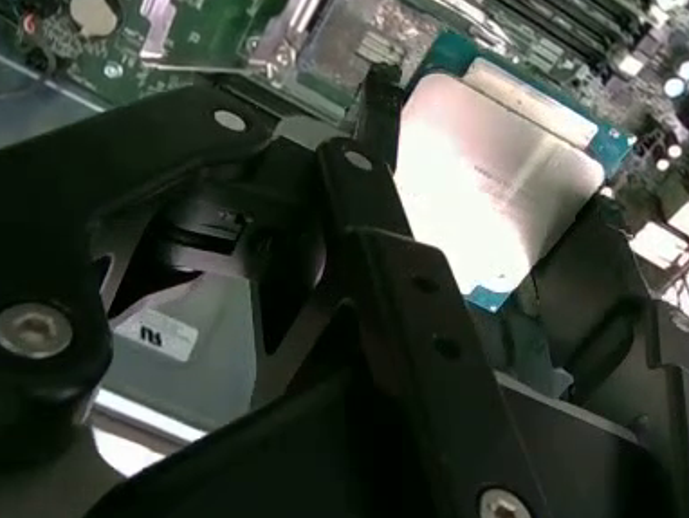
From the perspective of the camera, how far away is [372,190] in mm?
103

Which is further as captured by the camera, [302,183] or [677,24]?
[677,24]

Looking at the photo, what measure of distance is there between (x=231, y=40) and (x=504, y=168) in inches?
8.19

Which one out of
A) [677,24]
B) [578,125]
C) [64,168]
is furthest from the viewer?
[677,24]

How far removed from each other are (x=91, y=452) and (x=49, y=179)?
3.1cm

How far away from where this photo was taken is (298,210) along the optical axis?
106 mm

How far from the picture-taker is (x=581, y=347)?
13.0cm

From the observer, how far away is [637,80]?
0.956 ft

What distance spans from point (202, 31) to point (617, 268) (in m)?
0.239

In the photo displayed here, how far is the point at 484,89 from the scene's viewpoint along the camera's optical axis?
0.132 m

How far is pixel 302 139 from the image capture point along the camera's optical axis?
0.120m

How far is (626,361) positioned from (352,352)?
0.165ft

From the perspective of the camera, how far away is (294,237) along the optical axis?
0.108 m

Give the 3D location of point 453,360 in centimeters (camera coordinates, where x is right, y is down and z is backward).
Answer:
(1.2, 1.1, -7.6)

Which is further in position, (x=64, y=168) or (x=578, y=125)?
(x=578, y=125)

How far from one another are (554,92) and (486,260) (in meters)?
0.039

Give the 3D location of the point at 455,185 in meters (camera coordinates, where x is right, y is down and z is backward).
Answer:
(0.023, -0.015, -0.143)

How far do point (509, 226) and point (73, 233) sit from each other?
0.309 ft

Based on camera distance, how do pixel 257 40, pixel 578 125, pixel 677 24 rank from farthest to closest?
pixel 257 40
pixel 677 24
pixel 578 125

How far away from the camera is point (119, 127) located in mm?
95

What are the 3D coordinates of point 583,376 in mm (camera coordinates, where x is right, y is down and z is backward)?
(42, 21, -124)

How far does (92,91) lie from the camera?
13.49 inches

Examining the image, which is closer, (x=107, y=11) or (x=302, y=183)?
(x=302, y=183)
